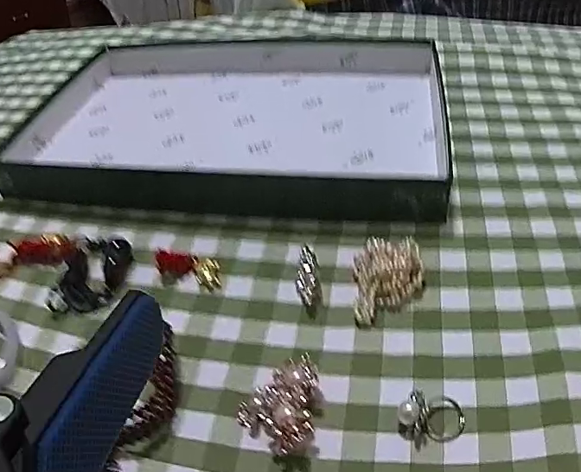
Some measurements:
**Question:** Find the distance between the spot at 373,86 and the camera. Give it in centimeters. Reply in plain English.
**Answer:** The spot at 373,86 lies at roughly 44.7 centimeters from the camera.

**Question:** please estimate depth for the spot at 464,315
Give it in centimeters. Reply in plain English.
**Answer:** The estimated depth of the spot at 464,315 from the camera is 25.9 centimeters.

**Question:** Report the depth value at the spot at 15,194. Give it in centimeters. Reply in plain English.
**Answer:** Looking through the camera, the spot at 15,194 is about 36.7 centimeters away.

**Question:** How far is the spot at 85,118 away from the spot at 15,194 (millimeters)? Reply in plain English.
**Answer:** The Euclidean distance from the spot at 85,118 to the spot at 15,194 measures 117 millimeters.

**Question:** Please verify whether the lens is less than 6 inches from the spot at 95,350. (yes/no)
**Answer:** Yes

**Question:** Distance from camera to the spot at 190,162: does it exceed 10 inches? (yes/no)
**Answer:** Yes

